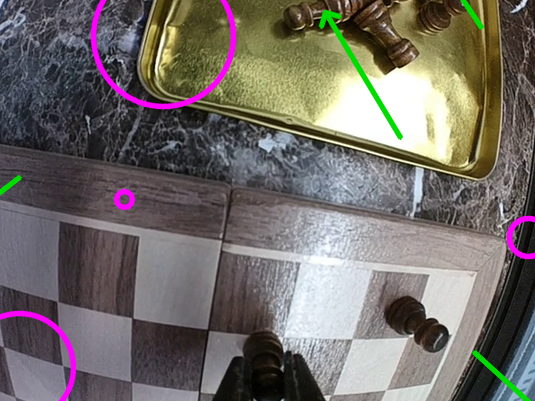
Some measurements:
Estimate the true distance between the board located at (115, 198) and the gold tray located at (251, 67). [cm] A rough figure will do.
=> about 7 cm
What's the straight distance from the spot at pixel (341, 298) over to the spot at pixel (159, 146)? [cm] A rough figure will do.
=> about 9 cm
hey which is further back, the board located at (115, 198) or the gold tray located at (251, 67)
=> the gold tray
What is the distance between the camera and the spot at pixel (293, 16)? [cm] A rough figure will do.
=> about 11 cm
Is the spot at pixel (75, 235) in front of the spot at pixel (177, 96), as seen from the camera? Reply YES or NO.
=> YES
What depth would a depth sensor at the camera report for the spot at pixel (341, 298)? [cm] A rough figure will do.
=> about 11 cm
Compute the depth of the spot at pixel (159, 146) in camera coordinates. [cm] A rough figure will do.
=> about 12 cm
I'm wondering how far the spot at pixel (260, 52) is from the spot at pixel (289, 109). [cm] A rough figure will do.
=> about 3 cm
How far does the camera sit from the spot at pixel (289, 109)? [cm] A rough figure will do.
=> about 13 cm
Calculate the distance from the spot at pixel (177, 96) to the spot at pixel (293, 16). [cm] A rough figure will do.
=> about 6 cm
